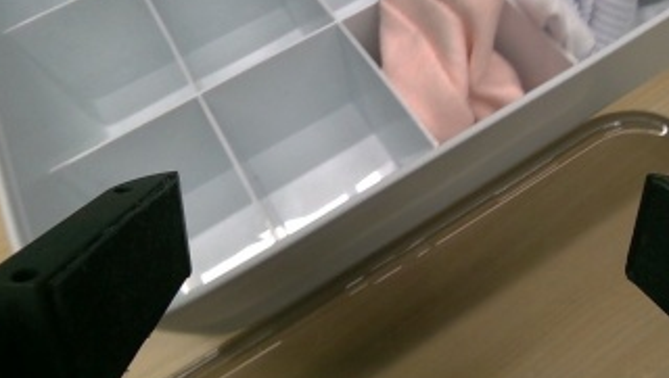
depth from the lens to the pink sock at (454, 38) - 15.5 centimeters
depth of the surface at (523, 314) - 17.7 centimeters
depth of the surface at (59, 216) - 16.0 centimeters
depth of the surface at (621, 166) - 19.4 centimeters
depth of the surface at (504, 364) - 17.1 centimeters
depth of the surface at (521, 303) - 17.9 centimeters
